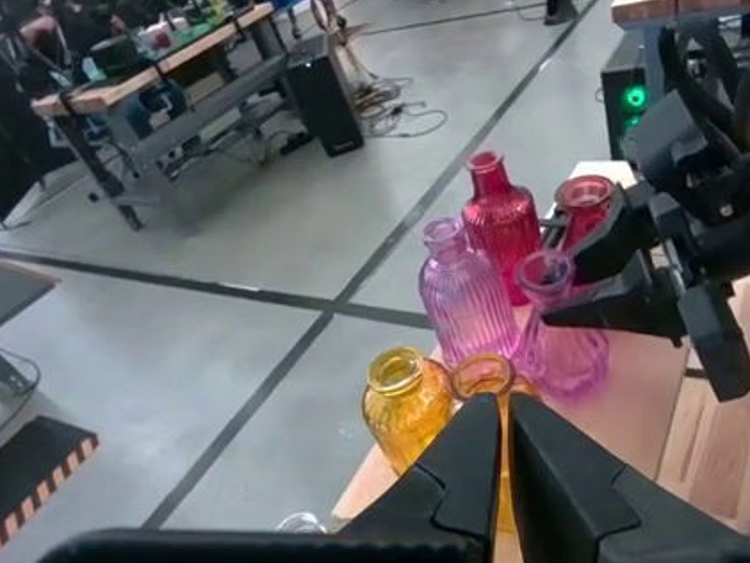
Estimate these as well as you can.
<question>Is a 10 centimetres forward movement of the gripper going to undershoot the ribbed pink vase at 462,287 with the fingertips?</question>
<answer>Yes</answer>
<question>If the red vase at 501,218 marks the destination, how far should the ribbed pink vase at 462,287 travel left/right, up/down and forward/back as the camera sees it? Report lengths in centimeters. Count right and down and forward as positive.</question>
<answer>+3.1, -5.8, +6.1</answer>
